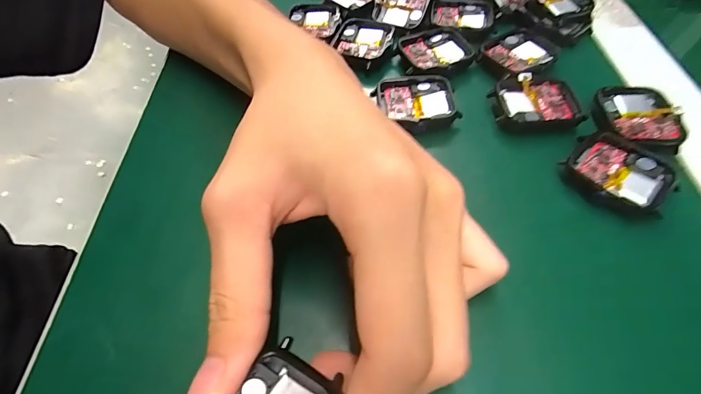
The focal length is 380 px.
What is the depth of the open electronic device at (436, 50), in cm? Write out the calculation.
Edges: (401, 55), (470, 45)
Physical size ≈ 4.5 cm
Size in pixels = √((470 − 401)² + (55 − 45)²) = 70 px
Depth = focal length × physical size ÷ size in pixels = 380 × 4.5 ÷ 70 = 24.4 cm
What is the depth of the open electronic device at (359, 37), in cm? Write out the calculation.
Edges: (336, 35), (392, 43)
Physical size ≈ 3.8 cm
Size in pixels = √((392 − 336)² + (43 − 35)²) = 57 px
Depth = focal length × physical size ÷ size in pixels = 380 × 3.8 ÷ 57 = 25.3 cm
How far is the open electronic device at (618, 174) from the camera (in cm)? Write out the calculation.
Edges: (559, 163), (659, 214)
Physical size ≈ 5.5 cm
Size in pixels = √((659 − 559)² + (214 − 163)²) = 112 px
Depth = focal length × physical size ÷ size in pixels = 380 × 5.5 ÷ 112 = 18.7 cm
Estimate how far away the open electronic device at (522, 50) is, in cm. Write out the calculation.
Edges: (478, 59), (557, 47)
Physical size ≈ 5.0 cm
Size in pixels = √((557 − 478)² + (59 − 47)²) = 80 px
Depth = focal length × physical size ÷ size in pixels = 380 × 5.0 ÷ 80 = 23.8 cm
